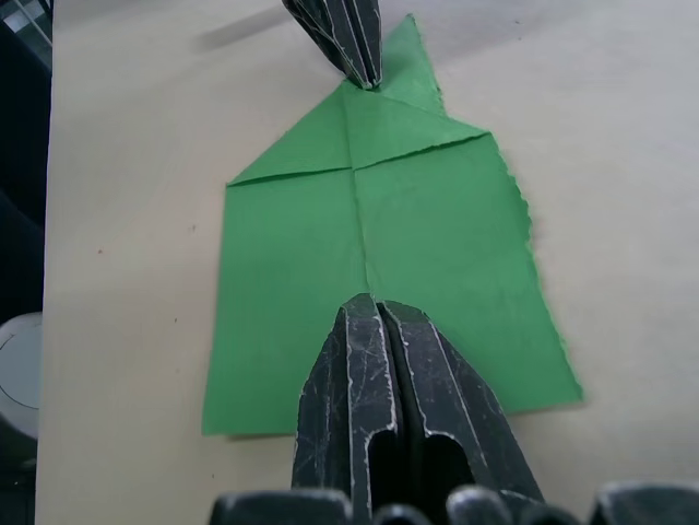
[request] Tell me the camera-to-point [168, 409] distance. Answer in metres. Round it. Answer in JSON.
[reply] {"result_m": 0.10}
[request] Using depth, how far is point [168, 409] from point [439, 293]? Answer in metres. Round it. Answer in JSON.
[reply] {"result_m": 0.07}
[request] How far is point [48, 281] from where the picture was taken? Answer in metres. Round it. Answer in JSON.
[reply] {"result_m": 0.12}
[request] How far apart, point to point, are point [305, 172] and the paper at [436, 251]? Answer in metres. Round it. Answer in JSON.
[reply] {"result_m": 0.05}
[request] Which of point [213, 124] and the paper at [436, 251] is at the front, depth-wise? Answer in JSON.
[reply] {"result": "paper at [436, 251]"}
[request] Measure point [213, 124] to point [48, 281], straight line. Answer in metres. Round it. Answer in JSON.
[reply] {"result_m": 0.07}
